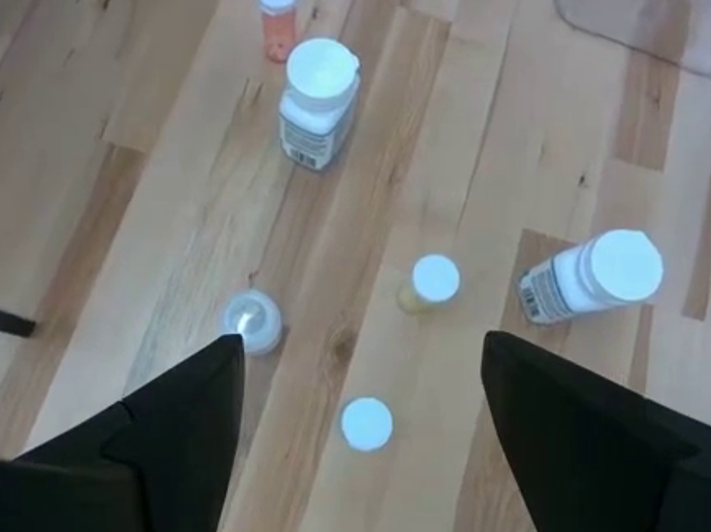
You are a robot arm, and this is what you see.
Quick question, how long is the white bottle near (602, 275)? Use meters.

0.084 meters.

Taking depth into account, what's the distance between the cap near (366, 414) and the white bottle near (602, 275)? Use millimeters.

143 millimeters.

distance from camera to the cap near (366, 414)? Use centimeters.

27.4 centimeters.

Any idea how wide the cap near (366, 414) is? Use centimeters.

2.6 centimeters.

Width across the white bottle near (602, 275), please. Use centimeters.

3.7 centimeters.

